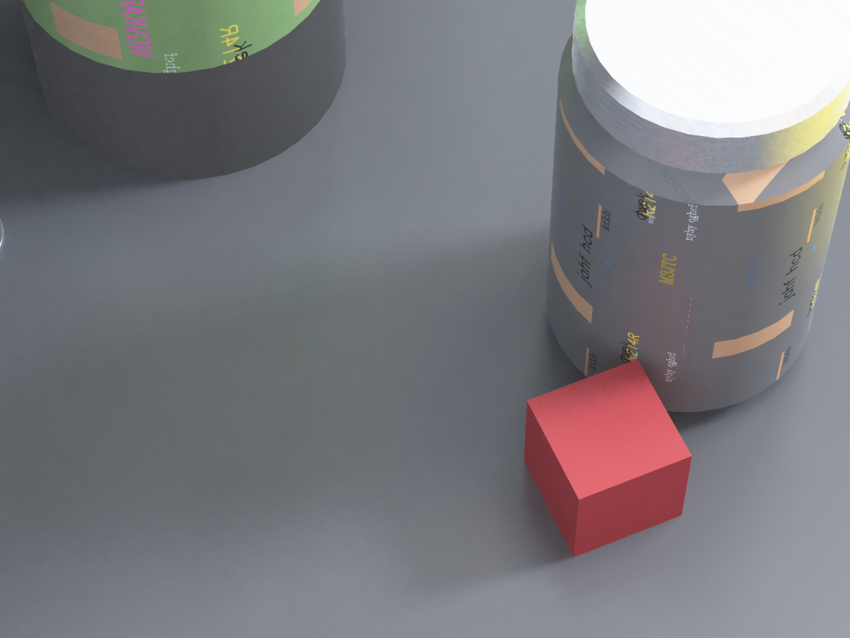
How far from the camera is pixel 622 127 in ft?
1.41

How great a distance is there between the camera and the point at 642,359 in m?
0.48

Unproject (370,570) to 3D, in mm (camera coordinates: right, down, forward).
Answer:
(-12, 54, 485)

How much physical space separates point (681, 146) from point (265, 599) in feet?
0.44

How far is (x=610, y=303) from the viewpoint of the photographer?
1.553 ft

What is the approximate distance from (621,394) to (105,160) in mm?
146

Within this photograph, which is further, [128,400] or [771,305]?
[128,400]

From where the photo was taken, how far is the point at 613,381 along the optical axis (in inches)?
18.89

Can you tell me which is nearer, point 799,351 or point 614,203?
point 614,203

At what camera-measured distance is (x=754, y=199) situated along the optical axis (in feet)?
1.42

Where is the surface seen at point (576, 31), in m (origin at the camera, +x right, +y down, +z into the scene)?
(0.029, -0.055, 0.434)

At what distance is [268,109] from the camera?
0.53 meters

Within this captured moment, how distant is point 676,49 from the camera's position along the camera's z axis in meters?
0.43

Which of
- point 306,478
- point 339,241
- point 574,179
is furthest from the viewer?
point 339,241

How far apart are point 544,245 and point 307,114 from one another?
0.07 m

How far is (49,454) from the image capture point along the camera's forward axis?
50.2 cm

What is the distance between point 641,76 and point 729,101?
17 mm
